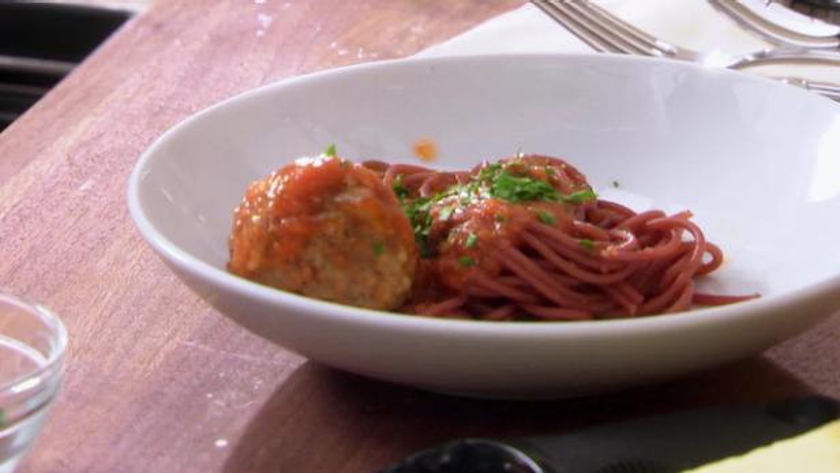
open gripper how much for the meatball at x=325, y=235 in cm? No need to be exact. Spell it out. Five centimetres.
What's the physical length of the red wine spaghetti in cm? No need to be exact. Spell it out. Thirteen centimetres.
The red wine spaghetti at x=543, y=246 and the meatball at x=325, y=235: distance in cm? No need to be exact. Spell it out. Eight centimetres.
